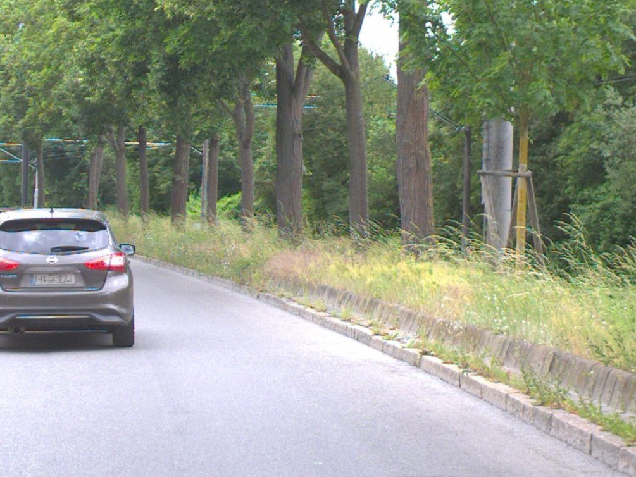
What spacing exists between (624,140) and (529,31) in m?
39.5

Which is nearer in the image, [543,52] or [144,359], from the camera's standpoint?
[144,359]

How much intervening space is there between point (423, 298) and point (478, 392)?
24.8ft

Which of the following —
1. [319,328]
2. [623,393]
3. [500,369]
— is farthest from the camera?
[319,328]

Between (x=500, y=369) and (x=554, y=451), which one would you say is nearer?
(x=554, y=451)

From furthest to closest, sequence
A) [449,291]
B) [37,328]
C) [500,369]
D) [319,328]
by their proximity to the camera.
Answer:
[319,328]
[449,291]
[37,328]
[500,369]

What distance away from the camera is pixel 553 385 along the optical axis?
597 inches

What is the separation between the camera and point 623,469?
41.7ft

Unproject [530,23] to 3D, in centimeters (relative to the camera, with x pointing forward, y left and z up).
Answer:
(2901, -282, 285)

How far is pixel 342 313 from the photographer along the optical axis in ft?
93.4

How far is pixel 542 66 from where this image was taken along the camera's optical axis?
28966mm

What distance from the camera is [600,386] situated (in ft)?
51.0

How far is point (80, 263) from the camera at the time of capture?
22250 millimetres

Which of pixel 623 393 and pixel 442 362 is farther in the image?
pixel 442 362

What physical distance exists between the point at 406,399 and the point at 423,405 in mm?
566

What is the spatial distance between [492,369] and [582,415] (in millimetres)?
3654

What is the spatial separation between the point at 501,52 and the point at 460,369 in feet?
35.7

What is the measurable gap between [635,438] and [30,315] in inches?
405

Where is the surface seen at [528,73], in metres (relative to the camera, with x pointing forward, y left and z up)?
(28.83, -2.78, 2.17)

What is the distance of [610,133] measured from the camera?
68.7 meters

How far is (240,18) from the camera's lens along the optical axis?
130 ft

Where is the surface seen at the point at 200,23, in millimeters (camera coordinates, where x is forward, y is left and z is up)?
(42167, 2277, 4170)

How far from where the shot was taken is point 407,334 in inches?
937
